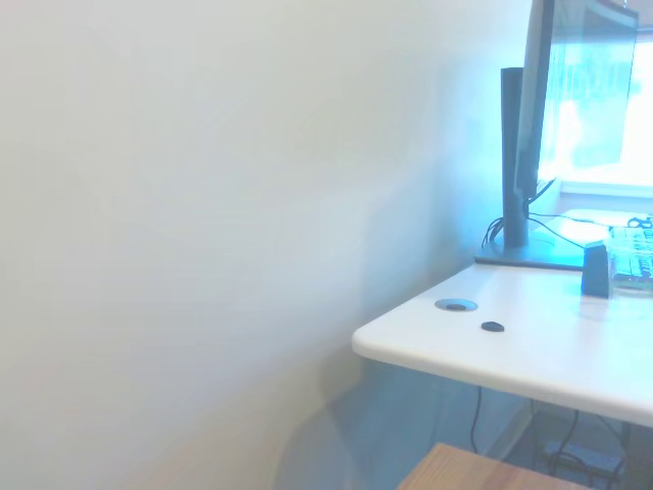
Input: From this vantage point, how far off is the spot at pixel (382, 447)?
Output: ~118.2 cm
Input: Estimate the camera's range to the spot at pixel (638, 147).
Output: ~202.5 cm
Input: is the spot at pixel (95, 75) closer than 20 cm to the camera
Return a boolean.
Output: False
Input: What's the 3D distance the spot at pixel (347, 411) to the spot at pixel (638, 147)?
Output: ~149.6 cm
Input: Which has the larger distance to the camera, the spot at pixel (604, 66) or the spot at pixel (347, 411)?
Output: The spot at pixel (604, 66)
Input: What's the z-distance of the spot at pixel (308, 326) from the camera?
Output: ~91.5 cm
